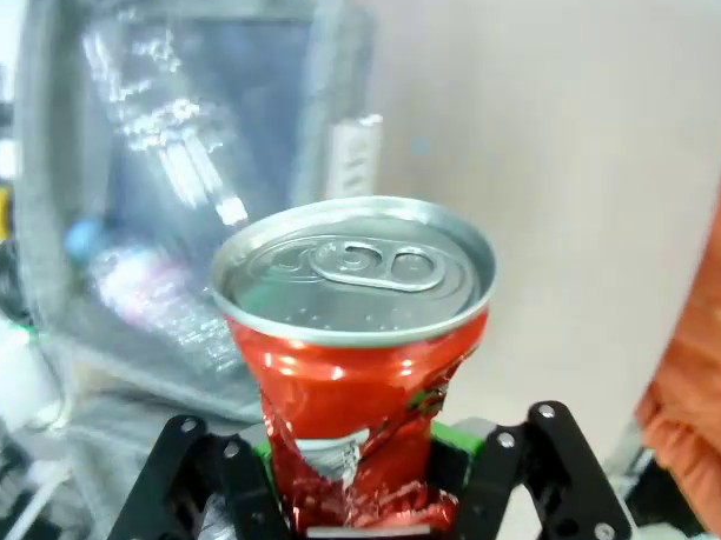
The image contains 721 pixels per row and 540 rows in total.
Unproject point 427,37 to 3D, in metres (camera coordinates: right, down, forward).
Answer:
(0.048, -0.166, 0.271)

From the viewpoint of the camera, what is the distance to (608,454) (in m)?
0.39

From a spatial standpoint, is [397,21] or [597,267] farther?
[597,267]

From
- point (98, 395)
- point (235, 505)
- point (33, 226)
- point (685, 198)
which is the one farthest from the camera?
point (98, 395)

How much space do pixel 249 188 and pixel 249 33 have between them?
11.6cm

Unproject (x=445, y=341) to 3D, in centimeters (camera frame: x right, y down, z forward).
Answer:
(1.9, 1.6, 9.4)

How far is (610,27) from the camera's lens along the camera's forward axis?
257mm

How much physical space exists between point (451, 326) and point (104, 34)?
334 mm

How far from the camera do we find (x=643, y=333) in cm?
33.7

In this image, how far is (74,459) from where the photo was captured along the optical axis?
330mm

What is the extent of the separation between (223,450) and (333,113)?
166mm

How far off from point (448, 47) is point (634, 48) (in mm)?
158

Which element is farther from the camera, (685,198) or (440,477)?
(685,198)

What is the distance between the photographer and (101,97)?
0.28 metres

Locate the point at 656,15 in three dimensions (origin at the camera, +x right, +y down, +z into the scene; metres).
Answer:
(0.246, -0.212, 0.247)

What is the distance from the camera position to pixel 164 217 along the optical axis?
1.030 ft

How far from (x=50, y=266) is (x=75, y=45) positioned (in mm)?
174

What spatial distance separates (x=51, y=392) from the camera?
21.08 inches

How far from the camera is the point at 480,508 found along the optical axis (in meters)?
0.08

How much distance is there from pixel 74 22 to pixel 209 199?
182mm

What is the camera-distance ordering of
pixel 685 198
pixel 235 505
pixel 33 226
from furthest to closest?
pixel 685 198 → pixel 33 226 → pixel 235 505

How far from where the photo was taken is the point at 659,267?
12.46 inches

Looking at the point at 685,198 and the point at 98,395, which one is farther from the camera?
the point at 98,395
